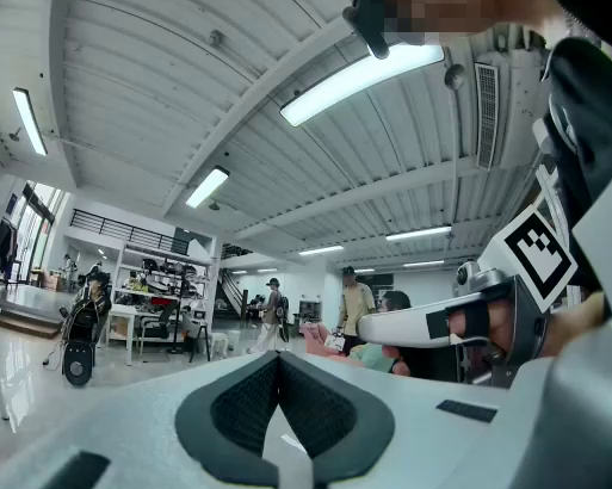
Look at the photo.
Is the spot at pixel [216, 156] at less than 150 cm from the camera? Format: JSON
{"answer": false}
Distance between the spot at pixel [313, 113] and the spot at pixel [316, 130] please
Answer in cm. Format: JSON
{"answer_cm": 56}
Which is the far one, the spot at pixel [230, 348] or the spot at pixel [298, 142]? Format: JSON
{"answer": "spot at pixel [230, 348]"}
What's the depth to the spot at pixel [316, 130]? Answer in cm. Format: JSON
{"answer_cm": 181}
